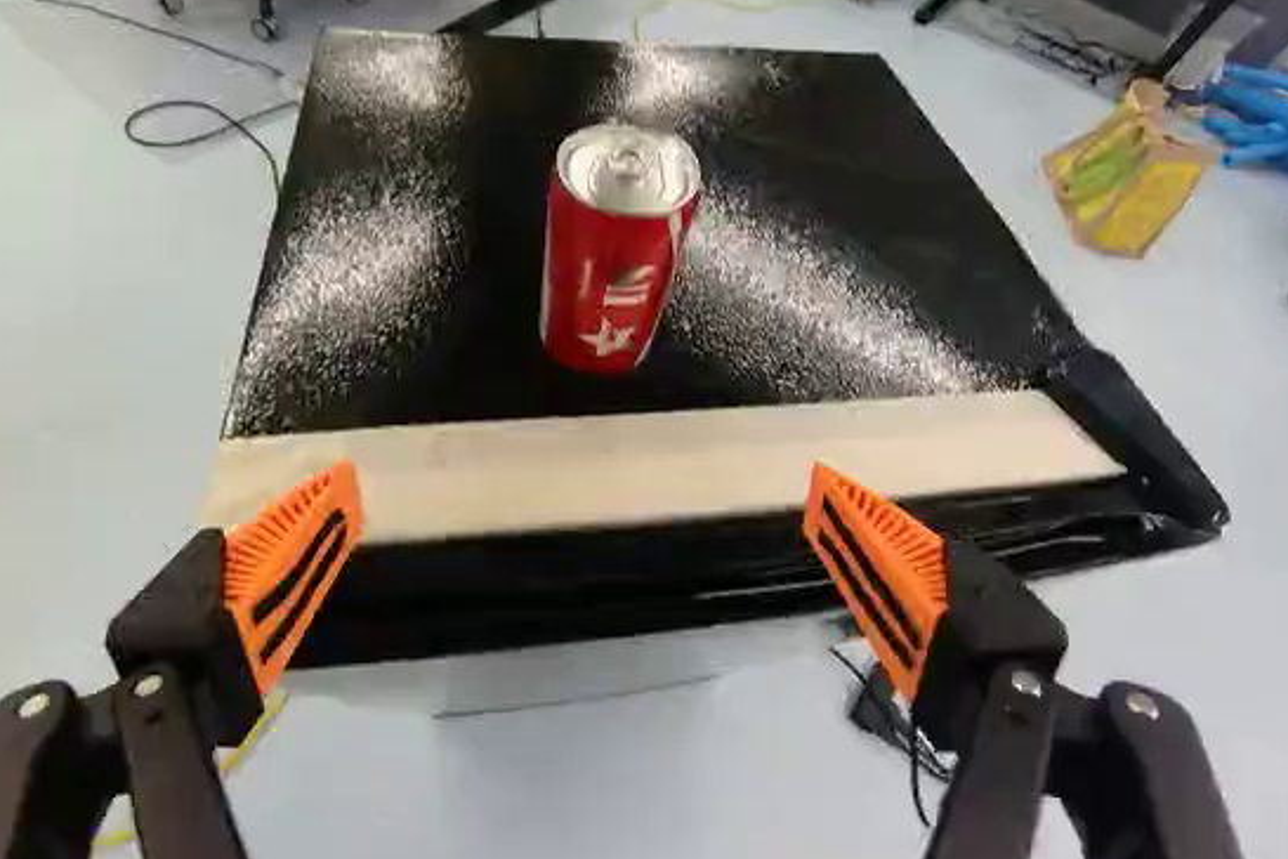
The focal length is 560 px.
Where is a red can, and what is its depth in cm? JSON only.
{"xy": [623, 182], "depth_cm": 20.8}
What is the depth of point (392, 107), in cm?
38.5
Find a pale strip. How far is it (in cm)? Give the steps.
Pixel: (477, 477)
Opposite edges: (206, 496), (1089, 441)
Size in pixels = √((1089 − 206)² + (496 − 441)²) = 885 px
Actual size ≈ 42.2 cm
Depth = focal length × actual size / size in pixels = 560 × 42.2 / 885 = 26.7 cm
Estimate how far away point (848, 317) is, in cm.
32.4
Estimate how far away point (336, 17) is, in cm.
189.6
